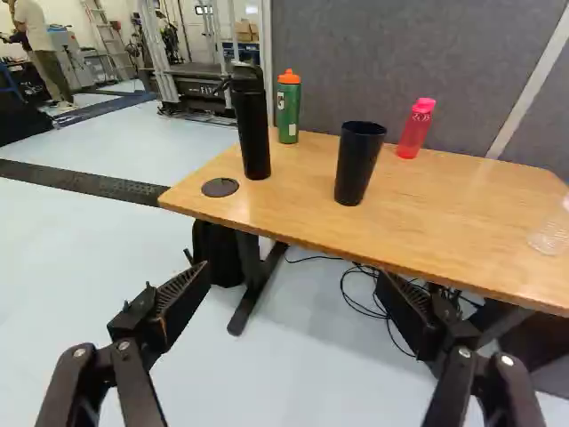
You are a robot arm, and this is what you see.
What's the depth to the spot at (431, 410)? ~7.9 centimeters
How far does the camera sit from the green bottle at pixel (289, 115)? ~69.2 centimeters
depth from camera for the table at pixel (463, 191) ~54.9 centimeters
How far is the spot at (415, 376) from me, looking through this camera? ~77.1 centimeters
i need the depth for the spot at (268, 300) ~100.5 centimeters
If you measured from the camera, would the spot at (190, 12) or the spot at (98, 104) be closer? The spot at (98, 104)
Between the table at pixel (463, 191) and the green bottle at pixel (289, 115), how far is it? ~54.8 centimeters
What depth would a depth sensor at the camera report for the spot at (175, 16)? ~526.8 centimeters
